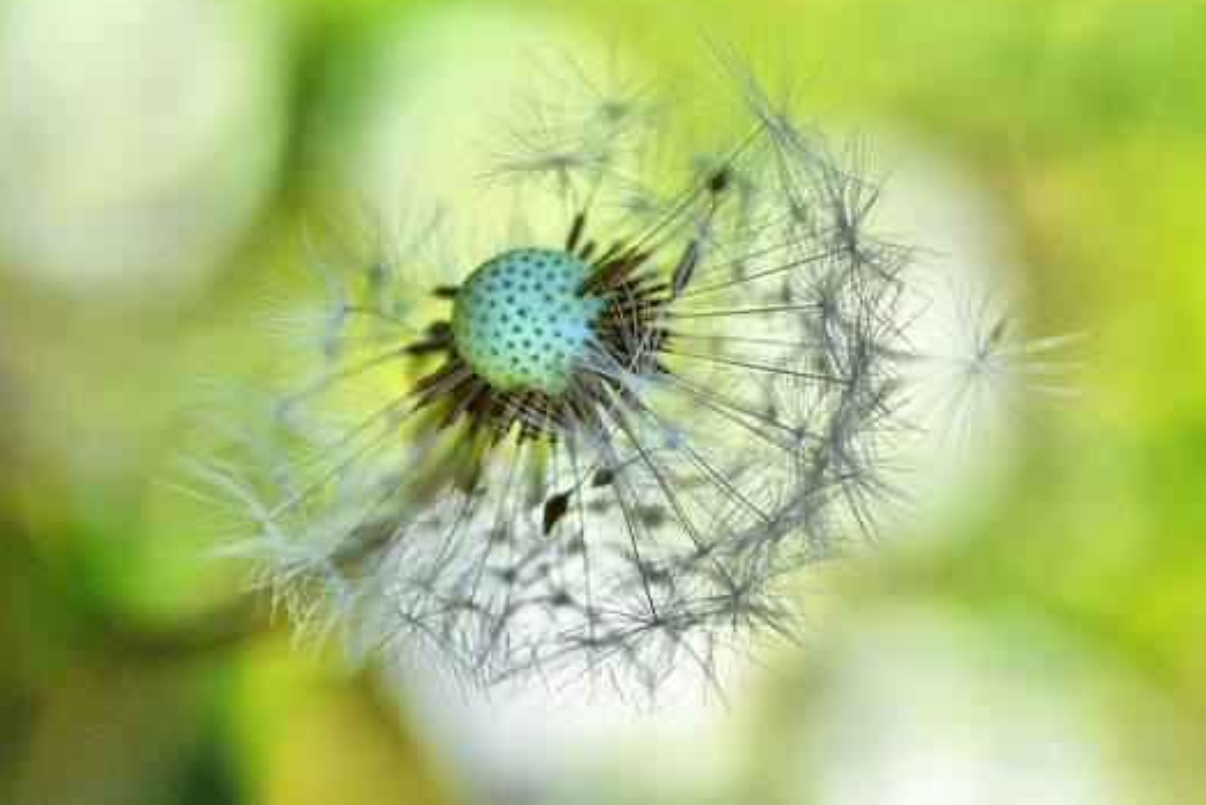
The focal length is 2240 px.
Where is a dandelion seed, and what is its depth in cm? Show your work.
Position in the image: (596, 407)
Edges: (264, 587), (893, 241)
Size in pixels = √((893 - 264)² + (587 - 241)²) = 718 px
Real size ≈ 3.9 cm
Depth = focal length · real size / size in pixels = 2240 · 3.9 / 718 = 12.2 cm
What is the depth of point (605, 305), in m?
0.12
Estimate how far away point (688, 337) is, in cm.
12.2
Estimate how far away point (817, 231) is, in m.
0.12
